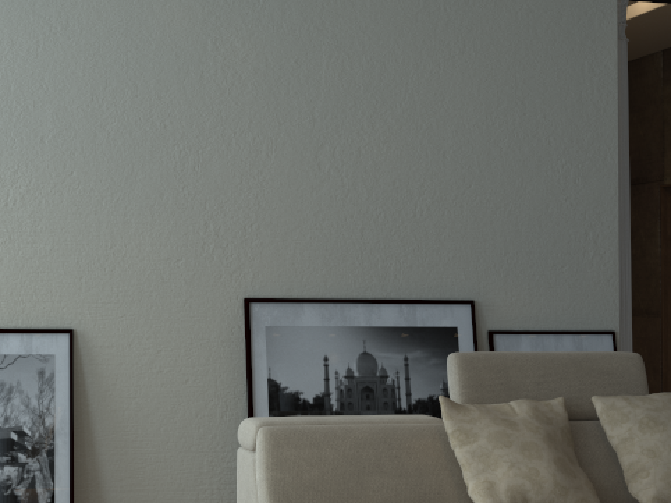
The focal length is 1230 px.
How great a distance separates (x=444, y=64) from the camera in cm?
627

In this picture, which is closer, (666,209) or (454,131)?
(454,131)

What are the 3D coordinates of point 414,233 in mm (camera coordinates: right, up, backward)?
(386, 91, -6182)

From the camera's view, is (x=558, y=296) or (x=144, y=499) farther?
(x=558, y=296)

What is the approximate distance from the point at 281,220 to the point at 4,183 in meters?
1.33

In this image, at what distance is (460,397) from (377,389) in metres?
1.42

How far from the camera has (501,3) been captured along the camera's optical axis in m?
6.38

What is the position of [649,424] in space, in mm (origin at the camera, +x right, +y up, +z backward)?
(1127, -623, -4593)

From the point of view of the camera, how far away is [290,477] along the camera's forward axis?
13.9 ft

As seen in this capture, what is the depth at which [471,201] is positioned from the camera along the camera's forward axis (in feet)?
20.6

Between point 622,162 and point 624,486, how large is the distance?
2847 mm

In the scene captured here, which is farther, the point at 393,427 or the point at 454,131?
the point at 454,131

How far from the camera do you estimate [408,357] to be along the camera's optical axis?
6077mm

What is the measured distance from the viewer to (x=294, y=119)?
6005 mm

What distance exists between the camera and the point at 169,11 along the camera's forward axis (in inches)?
229

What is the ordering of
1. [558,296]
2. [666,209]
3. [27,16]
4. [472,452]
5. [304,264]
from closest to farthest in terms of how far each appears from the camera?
[472,452], [27,16], [304,264], [558,296], [666,209]

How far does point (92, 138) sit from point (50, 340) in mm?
958

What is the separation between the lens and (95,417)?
5650mm

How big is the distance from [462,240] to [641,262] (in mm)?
3742

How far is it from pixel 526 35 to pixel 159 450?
110 inches

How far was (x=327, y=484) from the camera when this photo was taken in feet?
14.0

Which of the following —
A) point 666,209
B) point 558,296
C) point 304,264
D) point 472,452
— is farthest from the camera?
point 666,209

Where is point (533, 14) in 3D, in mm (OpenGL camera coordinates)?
(1011, 1215, -6430)
